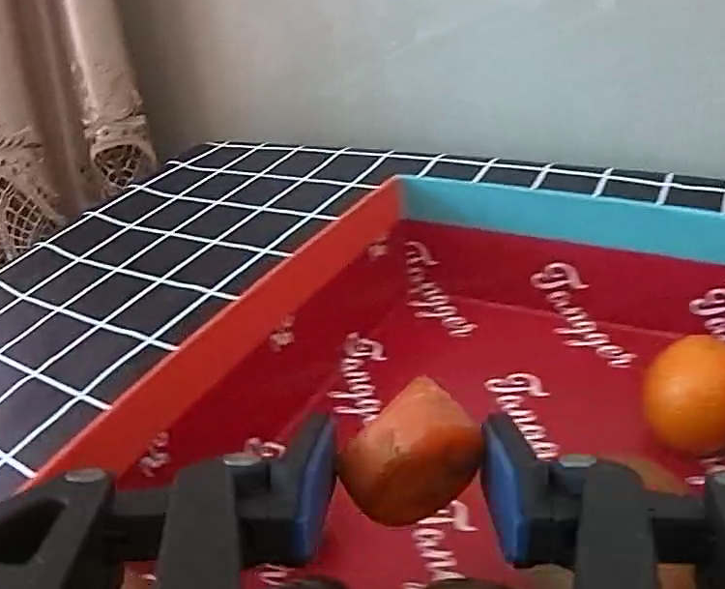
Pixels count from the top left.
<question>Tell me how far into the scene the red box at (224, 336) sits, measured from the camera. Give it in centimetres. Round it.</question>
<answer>The depth is 23 centimetres.</answer>
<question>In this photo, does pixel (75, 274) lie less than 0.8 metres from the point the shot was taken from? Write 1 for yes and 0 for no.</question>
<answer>1</answer>
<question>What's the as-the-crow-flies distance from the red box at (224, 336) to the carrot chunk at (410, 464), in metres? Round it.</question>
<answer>About 0.12 metres, straight-line.</answer>
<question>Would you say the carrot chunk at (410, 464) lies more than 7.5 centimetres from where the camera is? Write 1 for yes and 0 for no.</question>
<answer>1</answer>
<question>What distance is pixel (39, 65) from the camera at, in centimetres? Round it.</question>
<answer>Maybe 59 centimetres.</answer>
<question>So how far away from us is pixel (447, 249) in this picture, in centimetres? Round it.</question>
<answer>31 centimetres from the camera.</answer>
